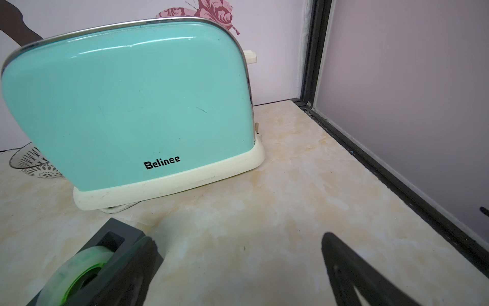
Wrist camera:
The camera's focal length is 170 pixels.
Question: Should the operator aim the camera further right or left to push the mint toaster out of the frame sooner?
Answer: right

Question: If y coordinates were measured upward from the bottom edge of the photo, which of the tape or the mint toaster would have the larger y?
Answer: the mint toaster

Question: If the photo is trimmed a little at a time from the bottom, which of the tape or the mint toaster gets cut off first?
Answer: the tape

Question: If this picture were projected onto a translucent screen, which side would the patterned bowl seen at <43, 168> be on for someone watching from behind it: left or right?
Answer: right

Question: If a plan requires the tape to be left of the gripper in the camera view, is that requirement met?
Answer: yes

